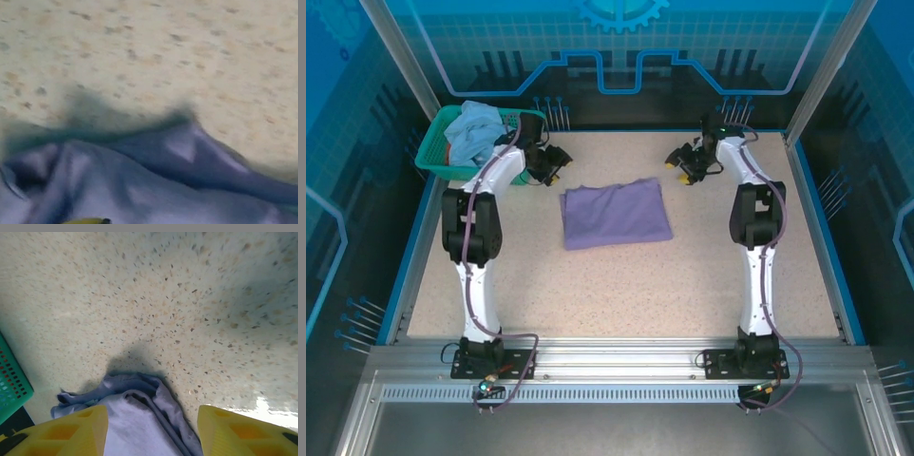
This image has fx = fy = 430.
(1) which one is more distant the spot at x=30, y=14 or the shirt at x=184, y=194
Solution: The shirt at x=184, y=194.
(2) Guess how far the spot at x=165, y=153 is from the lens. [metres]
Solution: ~0.187 meters.
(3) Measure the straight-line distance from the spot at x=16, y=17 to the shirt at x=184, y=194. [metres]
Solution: ~0.095 meters.
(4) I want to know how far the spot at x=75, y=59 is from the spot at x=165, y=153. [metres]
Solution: ~0.056 meters.
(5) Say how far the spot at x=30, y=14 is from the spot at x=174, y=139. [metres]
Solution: ~0.079 meters.
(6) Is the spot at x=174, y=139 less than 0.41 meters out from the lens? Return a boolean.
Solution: True
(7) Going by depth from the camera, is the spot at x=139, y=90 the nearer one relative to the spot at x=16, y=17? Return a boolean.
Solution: False
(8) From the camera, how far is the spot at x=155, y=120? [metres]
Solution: ~0.187 meters.
